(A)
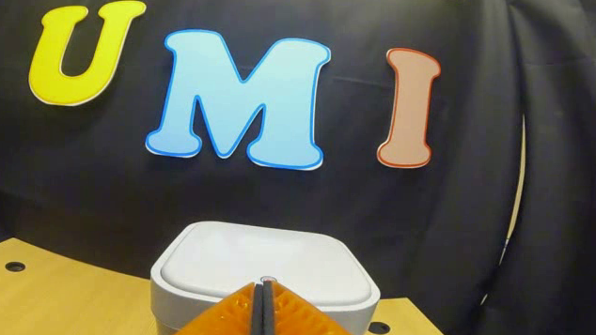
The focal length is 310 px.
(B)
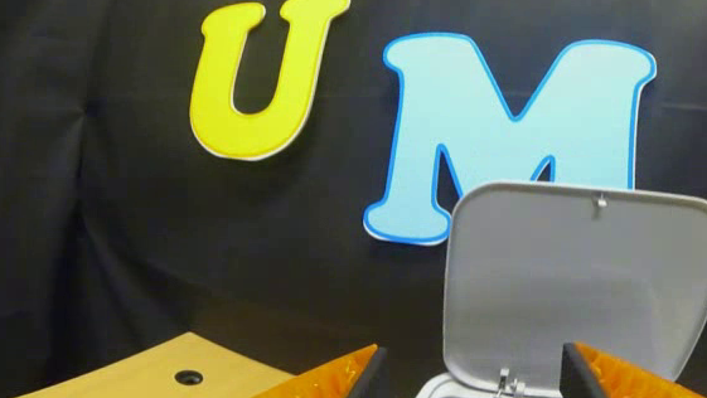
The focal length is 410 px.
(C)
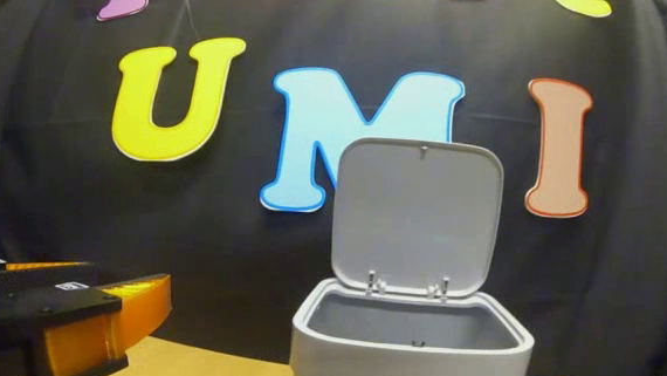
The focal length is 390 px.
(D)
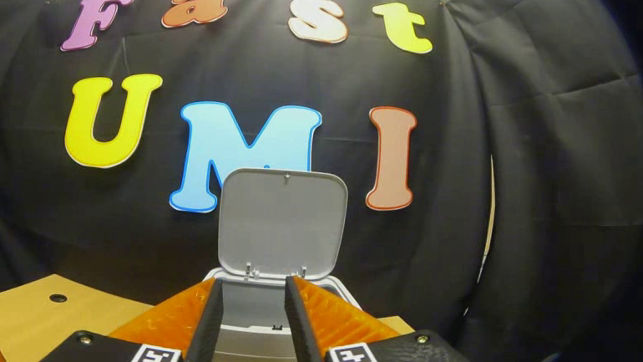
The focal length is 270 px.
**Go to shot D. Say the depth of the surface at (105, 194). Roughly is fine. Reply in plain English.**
It's roughly 51 cm from the lens.

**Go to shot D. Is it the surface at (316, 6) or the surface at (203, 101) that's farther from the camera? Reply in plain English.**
Probably the surface at (316, 6).

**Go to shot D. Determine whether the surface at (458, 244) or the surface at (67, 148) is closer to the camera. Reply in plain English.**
The surface at (67, 148) is closer.

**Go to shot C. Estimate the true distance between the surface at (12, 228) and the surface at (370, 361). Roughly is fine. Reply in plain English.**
The distance is about 96 cm.

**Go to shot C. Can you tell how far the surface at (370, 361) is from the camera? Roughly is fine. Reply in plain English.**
It's roughly 23 cm from the lens.

